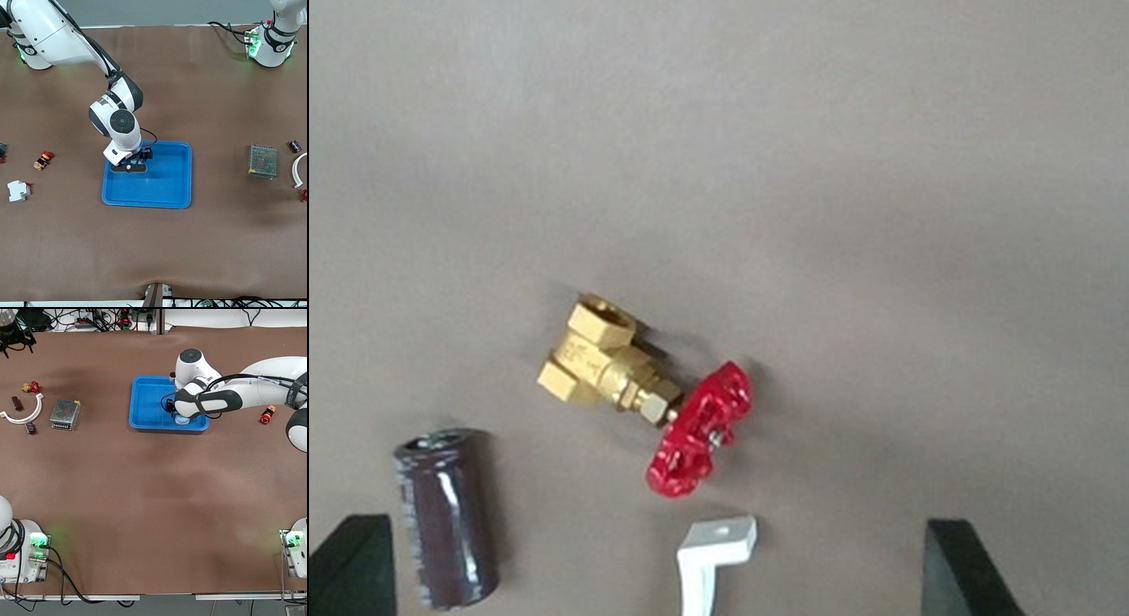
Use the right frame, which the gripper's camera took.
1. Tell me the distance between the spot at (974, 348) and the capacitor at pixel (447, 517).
approx. 20.4 cm
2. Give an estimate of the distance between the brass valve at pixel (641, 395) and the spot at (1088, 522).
approx. 17.0 cm
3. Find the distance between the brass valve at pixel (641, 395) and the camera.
approx. 32.4 cm
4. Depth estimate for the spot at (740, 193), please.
approx. 32.9 cm
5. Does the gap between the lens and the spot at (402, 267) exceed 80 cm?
no
